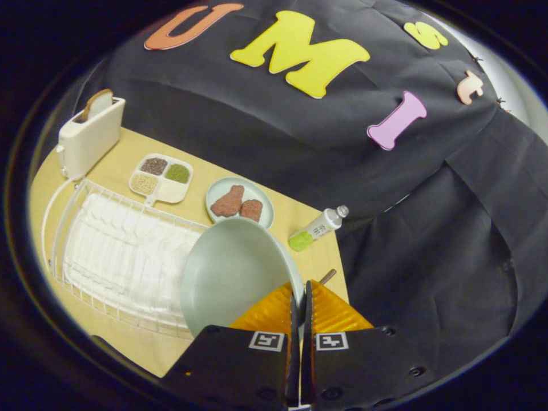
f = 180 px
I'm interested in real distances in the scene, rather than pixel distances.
what is distance between pixel x=233, y=121 and pixel x=281, y=109

15.6 cm

Distance between pixel x=382, y=306 and pixel x=315, y=148 please

90.1 cm

Tell me how far into the scene pixel x=436, y=248 sits, measured from the camera.

54.7 cm

hey which is further back, pixel x=233, y=121 or pixel x=315, y=148

pixel x=315, y=148

what's the real distance pixel x=440, y=148 to pixel x=436, y=248

54.3 cm

What's the depth to pixel x=440, y=148?

53.9 cm

Work out how far pixel x=281, y=109 is from the camera's viewpoint.

50.4 cm

What distance separates pixel x=382, y=306 from the camera?

65.5 cm

